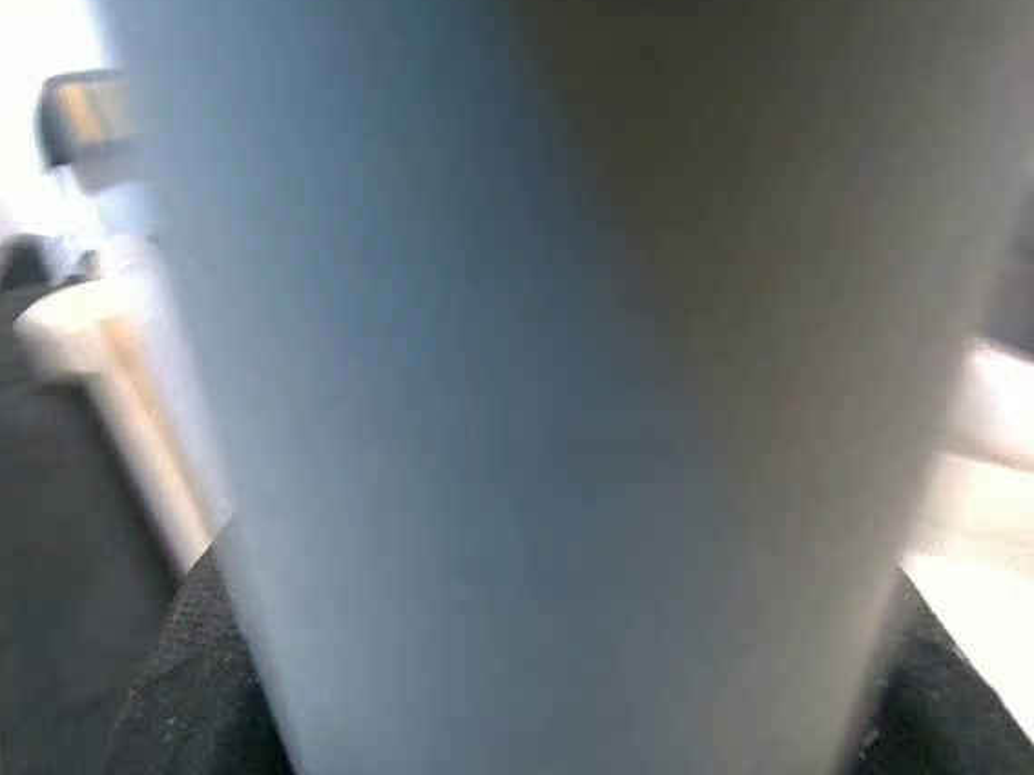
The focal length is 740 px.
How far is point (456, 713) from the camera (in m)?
0.06
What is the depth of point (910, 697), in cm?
6.2
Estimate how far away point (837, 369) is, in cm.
5.0
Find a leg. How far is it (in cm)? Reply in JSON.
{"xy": [558, 320], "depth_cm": 4.8}
